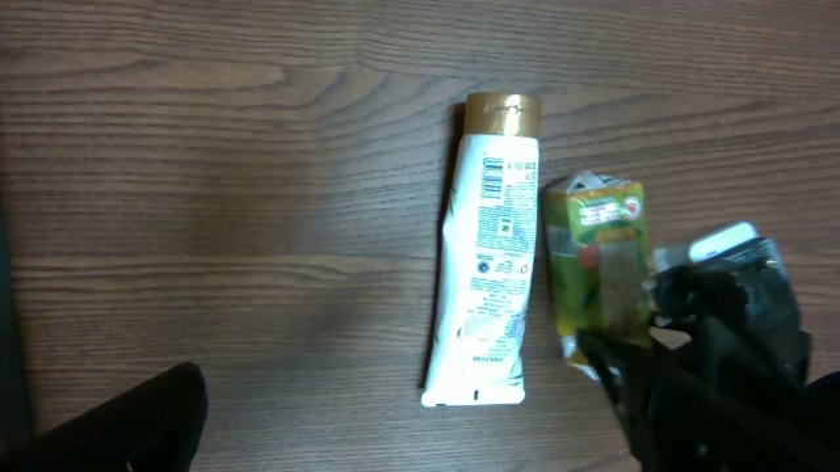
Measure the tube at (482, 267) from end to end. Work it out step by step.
Actual size ≈ 20.4 cm
Opposite edges: (472, 403), (495, 94)
Apparent size = sqrt((495 - 472)^2 + (403 - 94)^2) = 310 px
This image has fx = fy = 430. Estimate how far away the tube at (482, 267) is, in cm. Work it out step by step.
Distance from the camera = focal length * actual size / apparent size = 430 * 20.4 / 310 = 28.3 cm
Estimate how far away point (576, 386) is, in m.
0.323
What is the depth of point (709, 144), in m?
0.325
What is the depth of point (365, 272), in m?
0.290
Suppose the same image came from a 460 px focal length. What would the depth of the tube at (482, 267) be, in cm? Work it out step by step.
Distance from the camera = focal length * actual size / apparent size = 460 * 20.4 / 310 = 30.3 cm
